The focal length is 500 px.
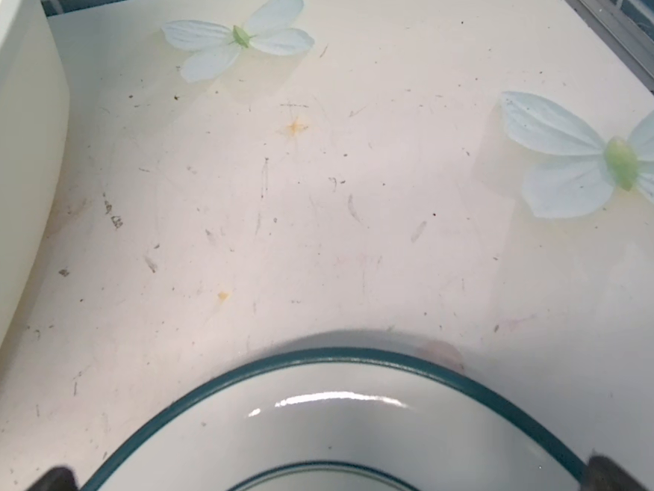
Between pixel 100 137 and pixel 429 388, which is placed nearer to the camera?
pixel 429 388

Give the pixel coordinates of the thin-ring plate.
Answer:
(329, 429)

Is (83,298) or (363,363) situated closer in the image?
(363,363)

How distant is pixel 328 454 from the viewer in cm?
17.3

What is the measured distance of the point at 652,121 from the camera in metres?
0.25

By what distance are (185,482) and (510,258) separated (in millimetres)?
144

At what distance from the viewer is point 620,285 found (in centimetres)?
19.8

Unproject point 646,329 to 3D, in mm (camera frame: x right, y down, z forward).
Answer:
(115, 27, 187)

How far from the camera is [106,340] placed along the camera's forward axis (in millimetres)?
205

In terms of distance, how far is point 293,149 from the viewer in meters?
0.26

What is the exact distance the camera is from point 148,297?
21.6 centimetres

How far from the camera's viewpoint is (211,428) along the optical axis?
0.571ft

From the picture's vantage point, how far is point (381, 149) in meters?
0.26

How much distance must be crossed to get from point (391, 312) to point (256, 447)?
6.8 centimetres

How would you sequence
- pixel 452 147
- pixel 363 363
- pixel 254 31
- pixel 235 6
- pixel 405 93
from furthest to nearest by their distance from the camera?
1. pixel 235 6
2. pixel 254 31
3. pixel 405 93
4. pixel 452 147
5. pixel 363 363

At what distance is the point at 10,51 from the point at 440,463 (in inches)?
8.21

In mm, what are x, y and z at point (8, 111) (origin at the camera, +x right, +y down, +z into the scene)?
(-121, -48, 186)

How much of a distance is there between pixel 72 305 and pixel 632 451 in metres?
0.21
